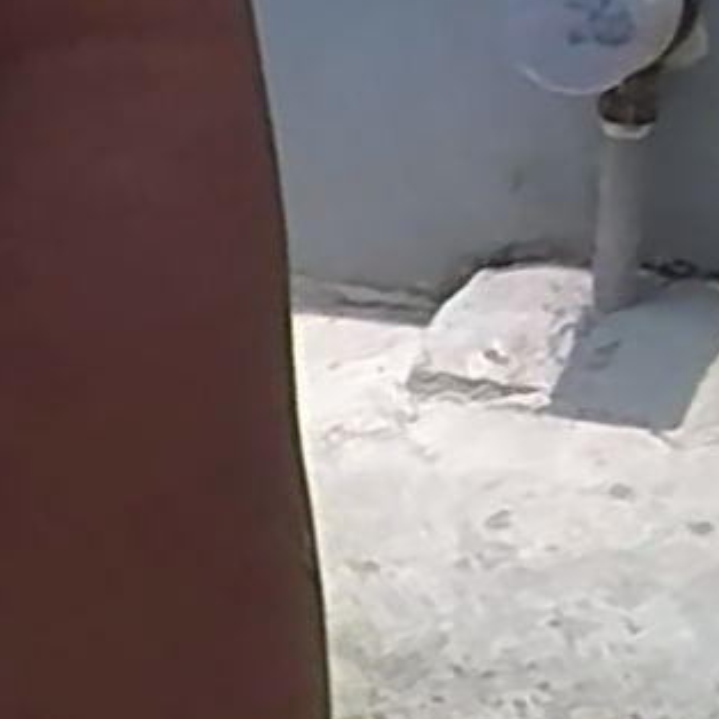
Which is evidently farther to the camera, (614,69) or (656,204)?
(656,204)

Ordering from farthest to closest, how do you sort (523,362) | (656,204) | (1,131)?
(656,204), (523,362), (1,131)

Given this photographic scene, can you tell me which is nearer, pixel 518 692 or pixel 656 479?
pixel 518 692

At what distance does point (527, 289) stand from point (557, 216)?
0.05 metres

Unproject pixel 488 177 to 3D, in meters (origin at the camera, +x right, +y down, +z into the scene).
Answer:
(0.087, -0.122, 1.095)

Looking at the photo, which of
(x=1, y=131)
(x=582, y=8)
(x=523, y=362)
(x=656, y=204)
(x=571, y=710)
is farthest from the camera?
(x=656, y=204)

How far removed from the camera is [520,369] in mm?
1012

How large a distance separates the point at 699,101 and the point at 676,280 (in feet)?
0.38

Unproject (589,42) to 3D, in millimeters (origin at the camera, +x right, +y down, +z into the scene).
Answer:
(125, -172, 879)

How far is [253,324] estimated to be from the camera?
209mm

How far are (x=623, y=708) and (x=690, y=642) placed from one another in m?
0.05

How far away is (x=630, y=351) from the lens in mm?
1011

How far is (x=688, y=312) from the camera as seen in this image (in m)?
1.02

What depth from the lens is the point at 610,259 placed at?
103.4 cm

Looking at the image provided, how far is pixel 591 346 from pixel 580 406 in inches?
1.56

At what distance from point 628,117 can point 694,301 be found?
0.13m

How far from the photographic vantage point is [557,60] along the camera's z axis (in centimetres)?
90.2

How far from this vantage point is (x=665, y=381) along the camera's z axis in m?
0.99

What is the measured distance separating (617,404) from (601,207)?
126mm

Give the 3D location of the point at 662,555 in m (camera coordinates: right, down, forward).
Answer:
(0.152, 0.097, 0.832)

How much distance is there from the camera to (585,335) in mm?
1032

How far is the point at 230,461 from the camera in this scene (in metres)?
0.21

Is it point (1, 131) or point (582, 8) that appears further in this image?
point (582, 8)
